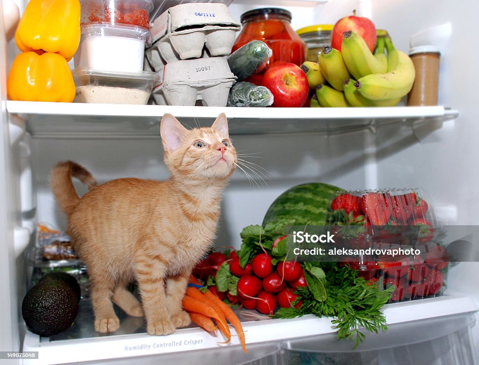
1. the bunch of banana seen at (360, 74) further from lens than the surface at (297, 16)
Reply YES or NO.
NO.
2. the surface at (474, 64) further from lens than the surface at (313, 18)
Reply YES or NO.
NO.
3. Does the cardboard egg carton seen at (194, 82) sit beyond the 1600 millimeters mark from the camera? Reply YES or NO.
NO.
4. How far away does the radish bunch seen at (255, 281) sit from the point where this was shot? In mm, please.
Roughly 973 millimeters from the viewpoint.
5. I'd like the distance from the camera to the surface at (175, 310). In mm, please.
The camera is 957 millimeters from the surface at (175, 310).
